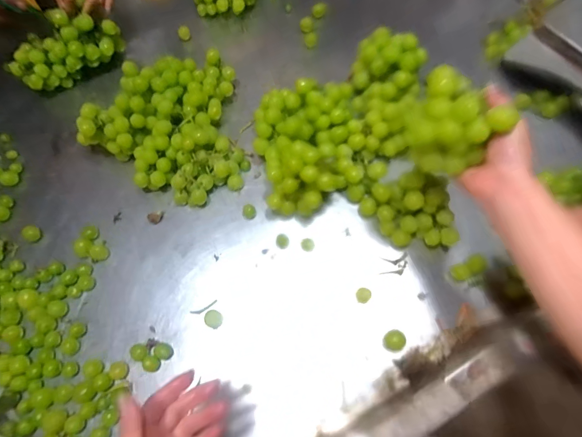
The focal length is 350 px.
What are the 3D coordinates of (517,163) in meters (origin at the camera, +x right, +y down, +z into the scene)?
(0.213, -0.052, 0.341)

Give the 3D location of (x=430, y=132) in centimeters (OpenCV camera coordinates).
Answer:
(14.4, -8.9, 37.0)

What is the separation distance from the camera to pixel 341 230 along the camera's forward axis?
0.55 m

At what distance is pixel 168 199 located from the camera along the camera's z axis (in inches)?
23.36

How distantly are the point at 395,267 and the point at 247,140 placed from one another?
32.9cm

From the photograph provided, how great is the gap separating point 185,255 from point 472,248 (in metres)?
0.43

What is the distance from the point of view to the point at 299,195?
537 mm

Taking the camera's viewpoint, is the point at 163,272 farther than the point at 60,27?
No

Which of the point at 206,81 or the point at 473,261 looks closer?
the point at 473,261

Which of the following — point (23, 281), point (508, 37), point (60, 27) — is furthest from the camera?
point (508, 37)

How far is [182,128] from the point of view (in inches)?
22.51

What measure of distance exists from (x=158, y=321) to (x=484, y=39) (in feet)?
2.59

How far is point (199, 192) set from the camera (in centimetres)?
56.2

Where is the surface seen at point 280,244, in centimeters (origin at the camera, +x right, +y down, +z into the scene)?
(-1.7, 4.0, 55.1)

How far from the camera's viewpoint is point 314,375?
494 mm

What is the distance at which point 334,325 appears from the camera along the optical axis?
0.52 meters

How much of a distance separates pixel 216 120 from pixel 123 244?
0.26 m

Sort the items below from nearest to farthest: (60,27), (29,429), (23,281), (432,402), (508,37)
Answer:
1. (432,402)
2. (29,429)
3. (23,281)
4. (60,27)
5. (508,37)

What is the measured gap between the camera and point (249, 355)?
0.51 metres

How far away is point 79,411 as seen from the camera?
1.571ft

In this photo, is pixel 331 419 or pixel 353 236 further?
pixel 353 236

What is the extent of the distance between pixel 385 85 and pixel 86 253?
0.55m

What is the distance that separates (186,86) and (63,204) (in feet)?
0.95
